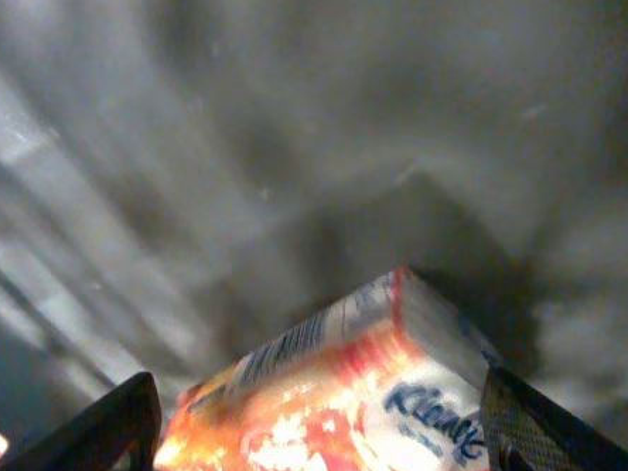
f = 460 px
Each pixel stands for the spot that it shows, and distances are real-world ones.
range point (470, 430) to point (224, 416) - 5.0 cm
sensor-to-point (550, 210) distance - 8.5 cm
est. distance point (309, 169) to point (399, 133) - 1.9 cm
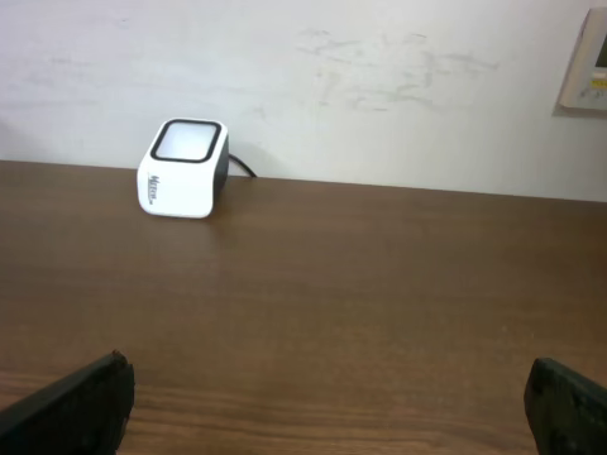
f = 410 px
range point (521, 282) to point (215, 80) - 46.5 cm
sensor-to-point (551, 157) distance - 59.9 cm
est. distance point (87, 285) to point (551, 157) - 63.5 cm
